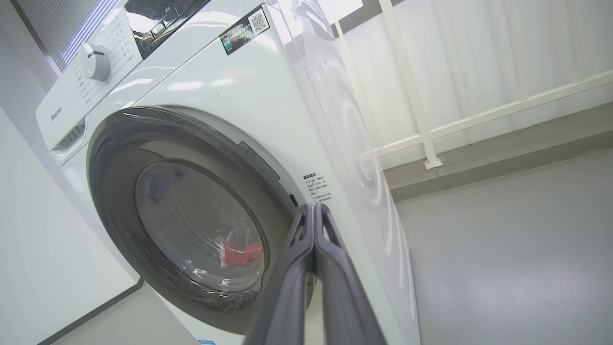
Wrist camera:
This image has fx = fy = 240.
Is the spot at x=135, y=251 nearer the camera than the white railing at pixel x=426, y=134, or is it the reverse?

spot at x=135, y=251

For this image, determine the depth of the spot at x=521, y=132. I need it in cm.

108.1

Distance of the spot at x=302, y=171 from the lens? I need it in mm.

340

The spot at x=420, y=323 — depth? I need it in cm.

59.9

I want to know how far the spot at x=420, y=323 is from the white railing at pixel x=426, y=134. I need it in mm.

872

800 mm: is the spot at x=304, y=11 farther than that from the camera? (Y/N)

N

